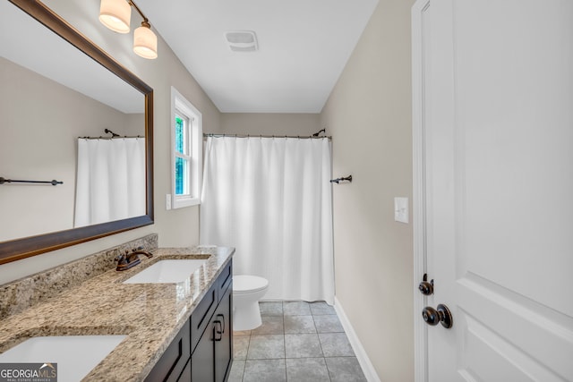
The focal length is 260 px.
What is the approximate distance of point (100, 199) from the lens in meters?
1.23

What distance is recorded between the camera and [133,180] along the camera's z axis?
59.3 inches

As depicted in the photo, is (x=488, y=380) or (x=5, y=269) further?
(x=5, y=269)

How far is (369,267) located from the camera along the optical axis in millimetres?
1759

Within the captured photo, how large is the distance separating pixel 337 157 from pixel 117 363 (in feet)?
7.87

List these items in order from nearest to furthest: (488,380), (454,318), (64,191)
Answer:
(488,380)
(454,318)
(64,191)

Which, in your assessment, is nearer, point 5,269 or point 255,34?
point 5,269

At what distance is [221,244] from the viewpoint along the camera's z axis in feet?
9.49

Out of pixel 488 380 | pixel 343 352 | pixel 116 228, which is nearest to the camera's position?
pixel 488 380

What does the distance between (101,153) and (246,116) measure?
8.53 feet

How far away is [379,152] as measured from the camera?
1.56m

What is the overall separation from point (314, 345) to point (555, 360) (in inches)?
74.7

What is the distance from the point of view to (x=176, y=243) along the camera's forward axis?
2.17 metres

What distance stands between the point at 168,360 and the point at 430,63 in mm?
1332

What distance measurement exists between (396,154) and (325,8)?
1.02 metres

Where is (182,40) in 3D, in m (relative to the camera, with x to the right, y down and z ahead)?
(-0.77, -1.11, 1.92)

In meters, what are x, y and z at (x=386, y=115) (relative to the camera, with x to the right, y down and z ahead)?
(0.56, -0.42, 1.45)

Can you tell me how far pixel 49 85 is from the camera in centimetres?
98

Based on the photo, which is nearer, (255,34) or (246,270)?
(255,34)

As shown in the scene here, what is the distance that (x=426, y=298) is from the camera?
3.43 ft

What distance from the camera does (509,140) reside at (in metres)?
0.60

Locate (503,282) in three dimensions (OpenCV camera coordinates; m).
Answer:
(0.52, 0.22, 0.62)

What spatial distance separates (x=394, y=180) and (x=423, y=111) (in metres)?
0.41
